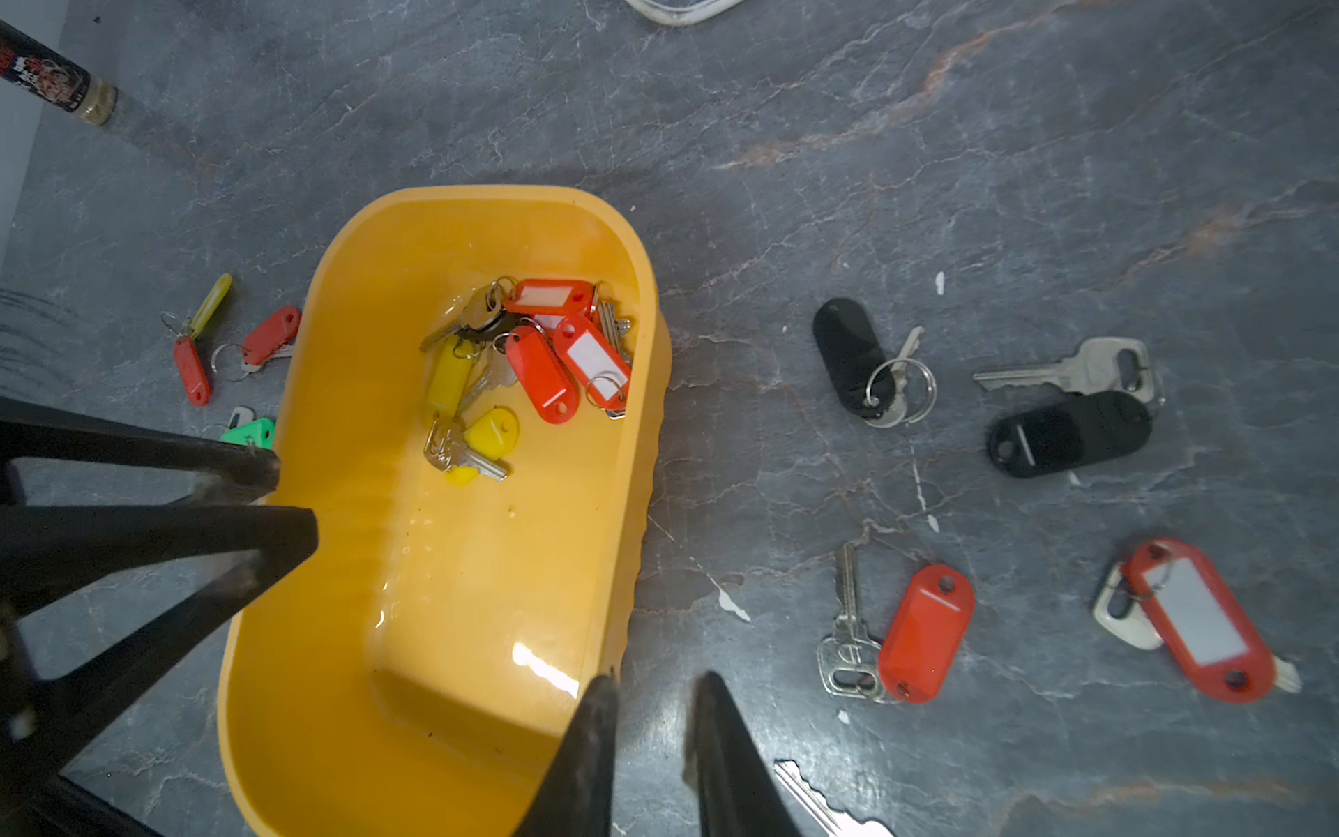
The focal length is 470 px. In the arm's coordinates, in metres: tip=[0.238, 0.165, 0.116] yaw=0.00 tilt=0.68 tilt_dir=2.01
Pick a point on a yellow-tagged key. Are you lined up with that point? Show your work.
Yellow-tagged key: pixel (495, 434)
Going straight down, the gripper lands at: (743, 581)
Gap right in the image ≈ -0.125 m
Gap up in the image ≈ 0.061 m
Image right, in the arm's axes = (cos(yaw), sin(yaw)) = (cos(0.00), sin(0.00)) = (1.000, 0.000)
Image up, in the arm's axes = (-sin(yaw), cos(yaw)) = (0.000, 1.000)
Move = gap right × image right + gap up × image up = -0.125 × (1.000, 0.000) + 0.061 × (0.000, 1.000) = (-0.125, 0.061) m
Target = tip + move = (0.238, 0.165) + (-0.125, 0.061) = (0.113, 0.226) m
Length of the move = √((-0.125)² + 0.061²) = 0.139 m
Lined up (within 0.02 m)? 0.139 ≥ 0.02, so no
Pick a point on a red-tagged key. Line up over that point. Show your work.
Red-tagged key: pixel (546, 381)
Going straight down, the gripper lands at: (743, 581)
Gap right in the image ≈ -0.092 m
Gap up in the image ≈ 0.083 m
Image right, in the arm's axes = (cos(yaw), sin(yaw)) = (cos(0.00), sin(0.00)) = (1.000, 0.000)
Image up, in the arm's axes = (-sin(yaw), cos(yaw)) = (0.000, 1.000)
Move = gap right × image right + gap up × image up = -0.092 × (1.000, 0.000) + 0.083 × (0.000, 1.000) = (-0.092, 0.083) m
Target = tip + move = (0.238, 0.165) + (-0.092, 0.083) = (0.146, 0.248) m
Length of the move = √((-0.092)² + 0.083²) = 0.124 m
Lined up before the move (within 0.02 m)? 0.124 ≥ 0.02, so no
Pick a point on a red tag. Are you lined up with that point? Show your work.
Red tag: pixel (936, 608)
Going straight down, the gripper lands at: (743, 581)
Gap right in the image ≈ 0.072 m
Gap up in the image ≈ -0.004 m
Image right, in the arm's axes = (cos(yaw), sin(yaw)) = (cos(0.00), sin(0.00)) = (1.000, 0.000)
Image up, in the arm's axes = (-sin(yaw), cos(yaw)) = (0.000, 1.000)
Move = gap right × image right + gap up × image up = 0.072 × (1.000, 0.000) + (-0.004) × (0.000, 1.000) = (0.072, -0.004) m
Target = tip + move = (0.238, 0.165) + (0.072, -0.004) = (0.310, 0.161) m
Length of the move = √(0.072² + (-0.004)²) = 0.072 m
Lined up (within 0.02 m)? 0.072 ≥ 0.02, so no
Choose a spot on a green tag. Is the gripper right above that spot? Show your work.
Green tag: pixel (253, 428)
Going straight down, the gripper lands at: (743, 581)
Gap right in the image ≈ -0.307 m
Gap up in the image ≈ 0.068 m
Image right, in the arm's axes = (cos(yaw), sin(yaw)) = (cos(0.00), sin(0.00)) = (1.000, 0.000)
Image up, in the arm's axes = (-sin(yaw), cos(yaw)) = (0.000, 1.000)
Move = gap right × image right + gap up × image up = -0.307 × (1.000, 0.000) + 0.068 × (0.000, 1.000) = (-0.307, 0.068) m
Target = tip + move = (0.238, 0.165) + (-0.307, 0.068) = (-0.069, 0.233) m
Length of the move = √((-0.307)² + 0.068²) = 0.314 m
Lined up (within 0.02 m)? 0.314 ≥ 0.02, so no
